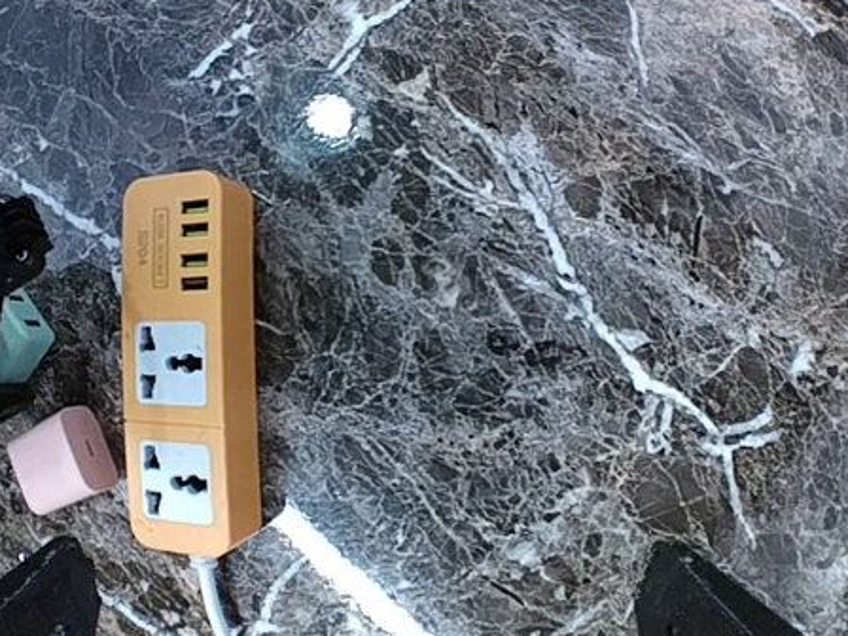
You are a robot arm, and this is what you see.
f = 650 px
Q: Where would the orange power strip land, top or bottom, once the image is given a quarter-turn clockwise?
A: top
Q: With the origin at the green plug and x increasing to the left in the image, is the orange power strip's x coordinate negative or positive?
A: negative
Q: Is there more horizontal room between the green plug and the right edge of the photo than between it and the left edge?
A: yes
